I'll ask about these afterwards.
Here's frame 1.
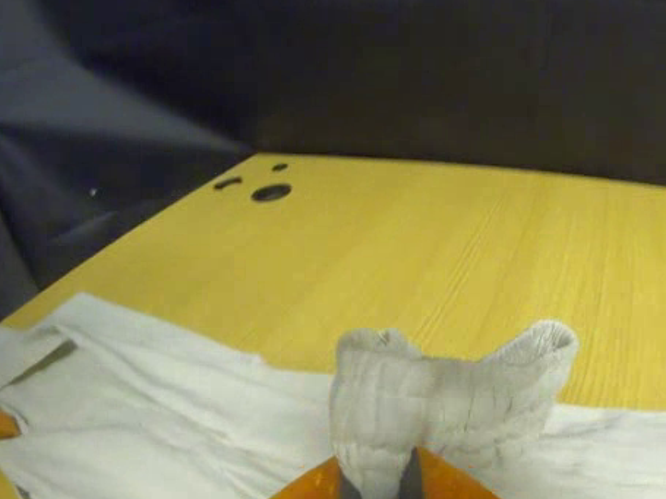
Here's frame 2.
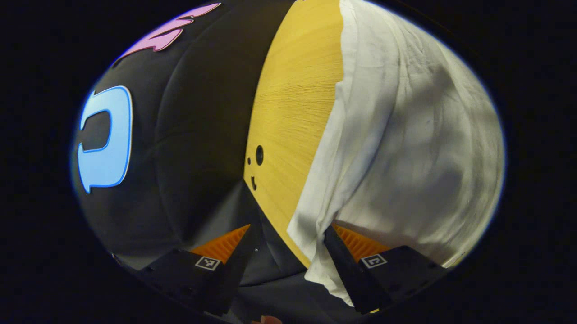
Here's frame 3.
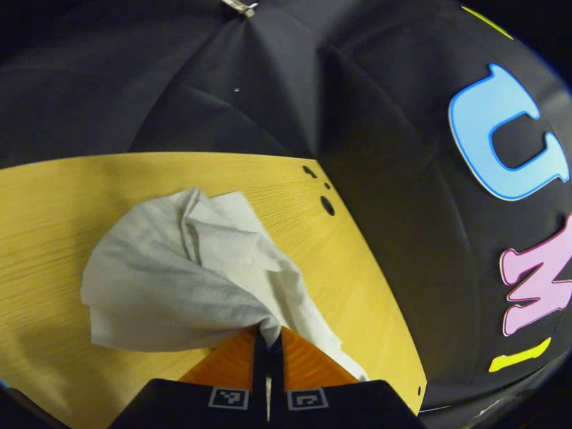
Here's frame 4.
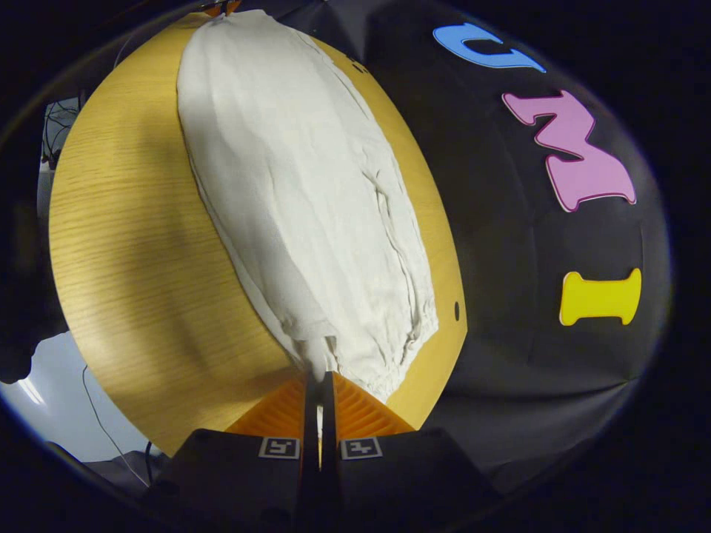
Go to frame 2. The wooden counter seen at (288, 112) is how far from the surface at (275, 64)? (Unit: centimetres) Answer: Roughly 23.2 centimetres in a straight line.
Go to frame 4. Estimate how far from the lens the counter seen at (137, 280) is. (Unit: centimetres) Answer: 7.3 centimetres.
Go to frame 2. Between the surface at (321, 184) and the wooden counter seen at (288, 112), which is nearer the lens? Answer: It's the surface at (321, 184).
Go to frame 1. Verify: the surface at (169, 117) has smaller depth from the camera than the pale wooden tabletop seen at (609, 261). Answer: no
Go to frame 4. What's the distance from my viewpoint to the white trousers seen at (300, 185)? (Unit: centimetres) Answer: Somewhere near 15.3 centimetres.
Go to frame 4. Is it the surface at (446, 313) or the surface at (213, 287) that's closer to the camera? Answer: Closer: the surface at (213, 287)
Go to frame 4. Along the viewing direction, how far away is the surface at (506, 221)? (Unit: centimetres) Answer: 52.2 centimetres or so.
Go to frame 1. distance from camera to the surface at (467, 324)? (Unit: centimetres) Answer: It's about 32.6 centimetres away.
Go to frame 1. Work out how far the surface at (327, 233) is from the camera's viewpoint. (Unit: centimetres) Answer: Depth: 49.7 centimetres.
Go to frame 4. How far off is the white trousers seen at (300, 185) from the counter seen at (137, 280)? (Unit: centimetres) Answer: Close to 12.3 centimetres.
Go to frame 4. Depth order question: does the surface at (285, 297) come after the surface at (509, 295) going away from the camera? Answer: no
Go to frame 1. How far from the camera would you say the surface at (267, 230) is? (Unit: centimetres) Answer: Somewhere near 52.9 centimetres.
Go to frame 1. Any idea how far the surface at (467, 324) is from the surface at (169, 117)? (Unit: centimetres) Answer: Best guess: 64.1 centimetres.
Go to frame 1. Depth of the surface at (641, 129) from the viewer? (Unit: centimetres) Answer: It's about 42.9 centimetres away.
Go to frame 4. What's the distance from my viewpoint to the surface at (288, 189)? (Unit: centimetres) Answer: Roughly 14.3 centimetres from the viewpoint.
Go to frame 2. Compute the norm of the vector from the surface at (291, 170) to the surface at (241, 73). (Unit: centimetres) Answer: Close to 37.0 centimetres.
